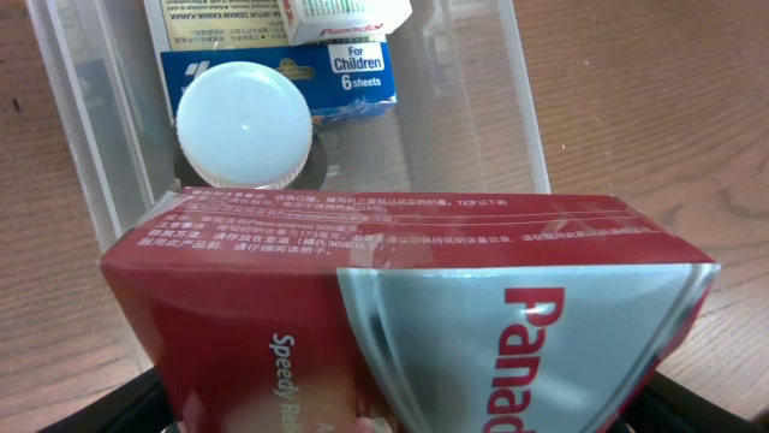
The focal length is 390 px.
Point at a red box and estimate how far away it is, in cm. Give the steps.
Position in the image: (340, 312)
Edge pixels: (123, 308), (693, 318)
Size in pixels = sqrt((693 - 123)^2 + (318 - 308)^2) = 570 px
Actual size ≈ 8.0 cm
Depth = focal length * actual size / size in pixels = 390 * 8.0 / 570 = 5.5 cm
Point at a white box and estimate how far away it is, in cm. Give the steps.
Position in the image: (319, 19)
Edge pixels: (284, 22), (404, 22)
Size in pixels = 404 - 284 = 120 px
Actual size ≈ 5.1 cm
Depth = focal length * actual size / size in pixels = 390 * 5.1 / 120 = 16.6 cm
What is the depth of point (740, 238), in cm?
31.7
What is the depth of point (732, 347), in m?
0.31
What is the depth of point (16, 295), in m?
0.16
